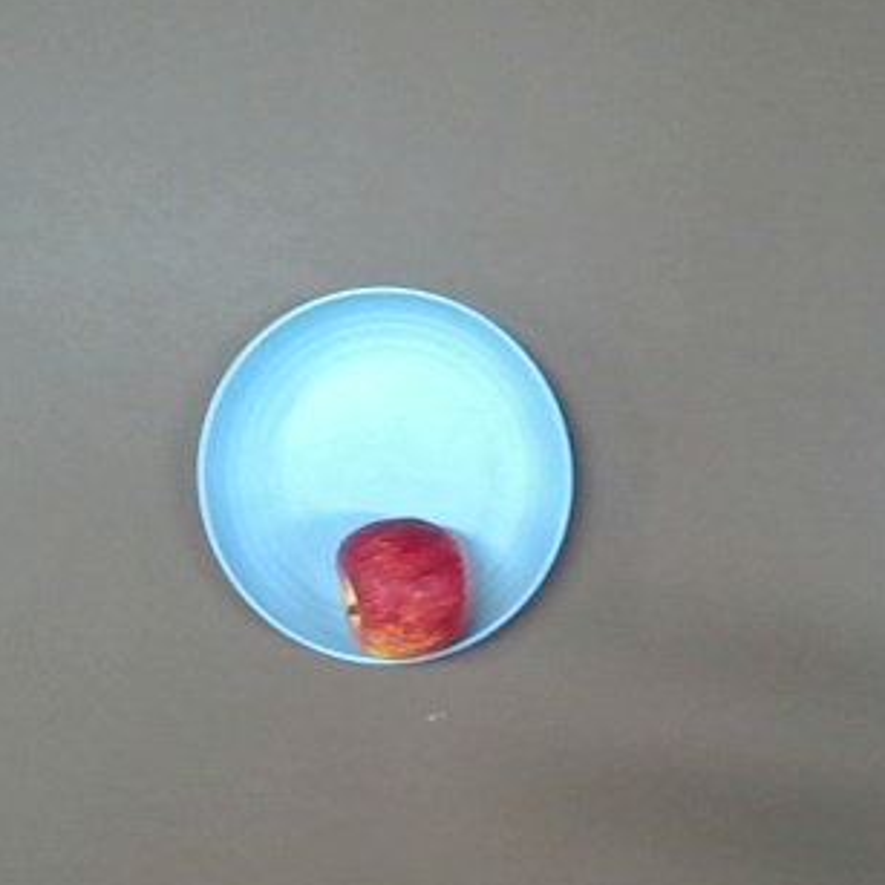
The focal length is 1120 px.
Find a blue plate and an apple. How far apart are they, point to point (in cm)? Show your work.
Blue plate: at (370, 410), depth ≈ 61.0 cm
Apple: at (405, 586), depth ≈ 55.3 cm
Gap across the image ≈ 9.9 cm
Depth gap = 61.0 − 55.3 = 5.7 cm
Total distance = √(gap across the image² + depth gap²) = √(9.9² + 5.7²) = 11.4 cm
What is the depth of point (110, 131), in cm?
60.2
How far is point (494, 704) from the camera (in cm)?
63.4
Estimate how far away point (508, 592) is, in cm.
60.8
